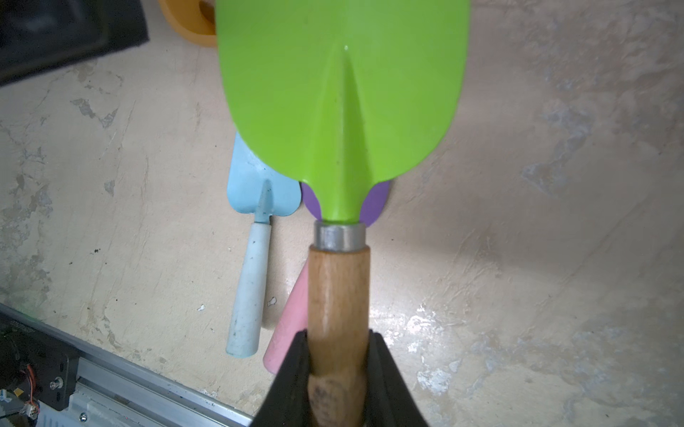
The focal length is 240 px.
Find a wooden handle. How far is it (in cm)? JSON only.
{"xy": [338, 272], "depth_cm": 8.3}
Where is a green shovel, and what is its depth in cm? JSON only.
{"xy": [343, 74], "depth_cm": 7.3}
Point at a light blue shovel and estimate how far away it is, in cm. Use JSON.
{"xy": [264, 193], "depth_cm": 22.2}
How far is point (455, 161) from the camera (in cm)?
18.8
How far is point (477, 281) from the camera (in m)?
0.186
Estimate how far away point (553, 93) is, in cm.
17.3
